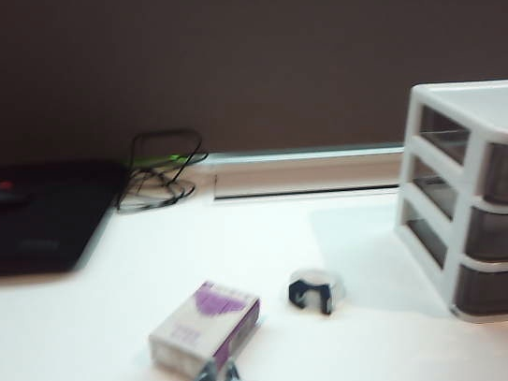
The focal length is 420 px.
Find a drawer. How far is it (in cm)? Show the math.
Position in the image: (442, 170)
Edges: (475, 82), (475, 321)
Size in pixels = 321 - 82 = 239 px
Physical size ≈ 21.5 cm
Depth = focal length * physical size / size in pixels = 420 * 21.5 / 239 = 37.8 cm
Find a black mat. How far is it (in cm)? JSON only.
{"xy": [21, 218], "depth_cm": 49.8}
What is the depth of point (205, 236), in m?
0.490
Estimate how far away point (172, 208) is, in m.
0.562
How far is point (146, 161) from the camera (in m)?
0.681
